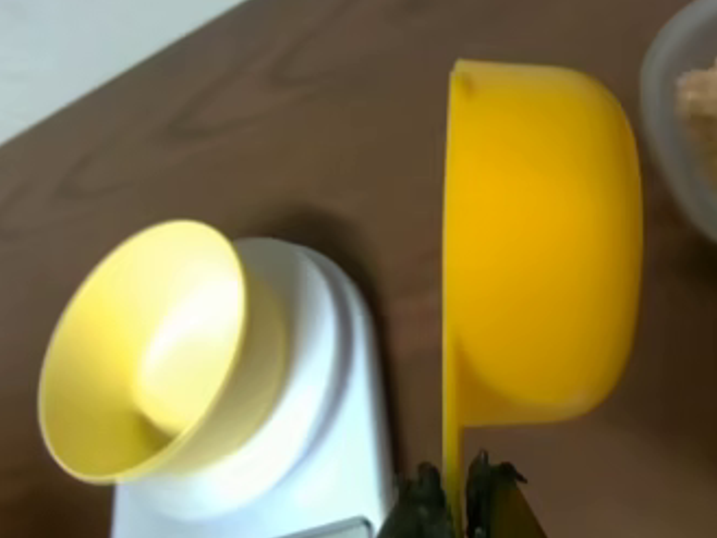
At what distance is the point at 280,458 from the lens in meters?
0.314

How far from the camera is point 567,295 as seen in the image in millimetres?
95

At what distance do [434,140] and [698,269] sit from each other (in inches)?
6.63

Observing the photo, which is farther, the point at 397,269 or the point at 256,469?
the point at 397,269

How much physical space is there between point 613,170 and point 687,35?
190 mm

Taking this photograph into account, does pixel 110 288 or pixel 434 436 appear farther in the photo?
pixel 110 288

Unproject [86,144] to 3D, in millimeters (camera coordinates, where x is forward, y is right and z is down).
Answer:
(600, -217, -100)

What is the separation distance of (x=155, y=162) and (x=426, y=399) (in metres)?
0.307

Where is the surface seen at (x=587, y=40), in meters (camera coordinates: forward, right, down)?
(0.374, 0.125, -0.124)

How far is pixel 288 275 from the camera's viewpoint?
35.2 centimetres

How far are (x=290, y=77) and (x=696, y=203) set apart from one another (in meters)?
0.333

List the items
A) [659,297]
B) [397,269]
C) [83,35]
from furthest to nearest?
[83,35], [397,269], [659,297]

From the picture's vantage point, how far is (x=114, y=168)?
0.560 meters

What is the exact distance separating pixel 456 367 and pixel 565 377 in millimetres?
16

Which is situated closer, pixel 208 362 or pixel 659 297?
pixel 659 297

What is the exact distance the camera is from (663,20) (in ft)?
1.157

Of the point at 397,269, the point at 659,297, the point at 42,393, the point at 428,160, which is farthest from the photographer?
the point at 428,160

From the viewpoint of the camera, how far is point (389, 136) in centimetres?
41.9

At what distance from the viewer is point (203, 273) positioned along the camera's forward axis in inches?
13.61

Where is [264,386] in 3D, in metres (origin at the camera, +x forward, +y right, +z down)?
(0.307, -0.039, 0.050)

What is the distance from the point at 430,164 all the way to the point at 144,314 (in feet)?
0.552

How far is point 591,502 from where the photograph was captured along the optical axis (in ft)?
0.872

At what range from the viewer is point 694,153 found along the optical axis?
0.237 m
